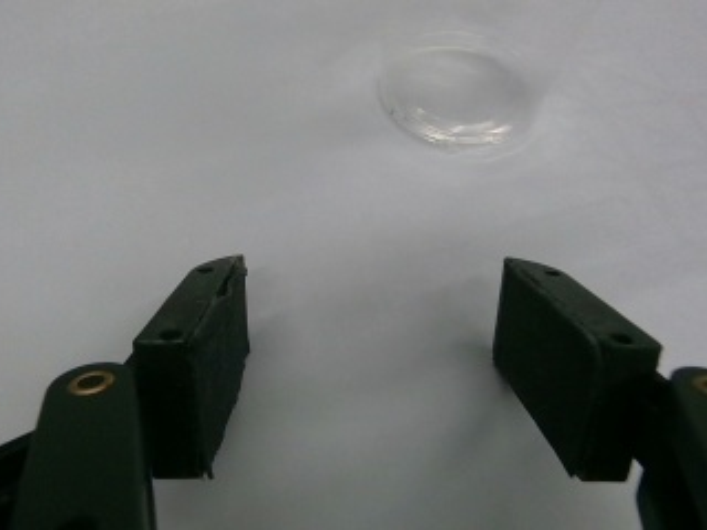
Of the spot at (x=175, y=469) and the spot at (x=467, y=416), which is a longer way from the camera? Use a full sentence.
Answer: Between the spot at (x=175, y=469) and the spot at (x=467, y=416), the object deeper in the scene is the spot at (x=467, y=416).
Identify the one closer to the camera: the spot at (x=394, y=129) or the spot at (x=40, y=290). Use a full sentence.
Answer: Checking the spot at (x=394, y=129) against the spot at (x=40, y=290), the one with less depth is the spot at (x=40, y=290).
what depth is the spot at (x=155, y=228) at
Use a full sentence.
Answer: Measured from the camera, the spot at (x=155, y=228) is 125 millimeters away.
what's the real distance the spot at (x=244, y=380) to the spot at (x=467, y=416)
Use a full sentence.
Answer: The spot at (x=244, y=380) and the spot at (x=467, y=416) sit about 50 millimeters from each other.
How far does the spot at (x=317, y=283) lie from the point of view of this shot? Use a full sentence.
Answer: The spot at (x=317, y=283) appears at a camera distance of 119 millimeters.
Based on this photo, what's the distance between the spot at (x=175, y=469) and the spot at (x=155, y=228)? Use a full sentence.
Answer: The distance of the spot at (x=175, y=469) from the spot at (x=155, y=228) is about 75 millimeters.
What's the range from the camera to the spot at (x=244, y=380)? Use a full sentence.
Answer: Looking through the camera, the spot at (x=244, y=380) is about 107 millimeters away.
